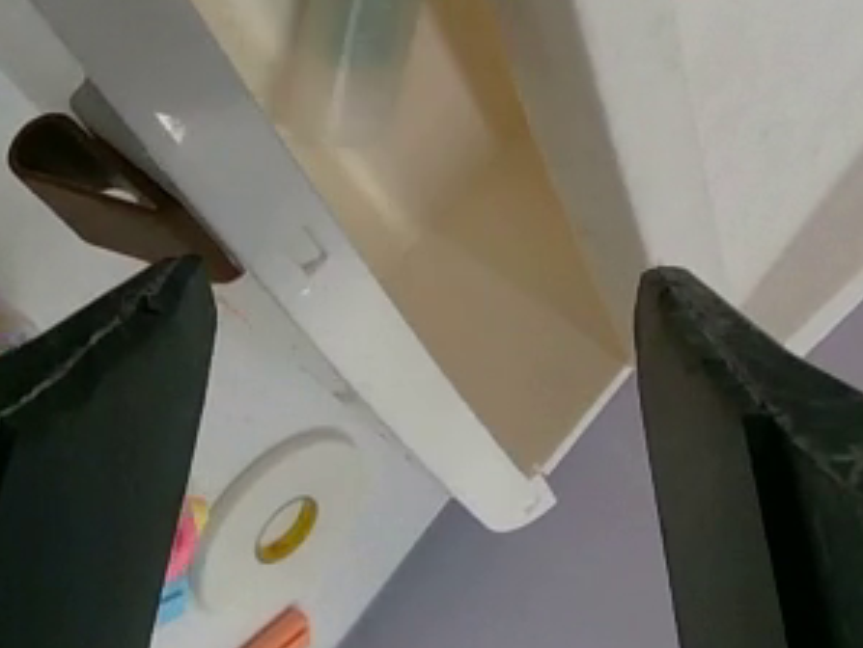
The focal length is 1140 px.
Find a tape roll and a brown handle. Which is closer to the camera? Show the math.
Tape roll: pixel (288, 510), depth ≈ 61.1 cm
Brown handle: pixel (88, 183), depth ≈ 16.4 cm
Depths: 16.4 < 61.1
Closer to the camera: brown handle
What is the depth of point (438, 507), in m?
0.74
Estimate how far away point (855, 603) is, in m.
0.07
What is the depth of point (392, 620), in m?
0.78
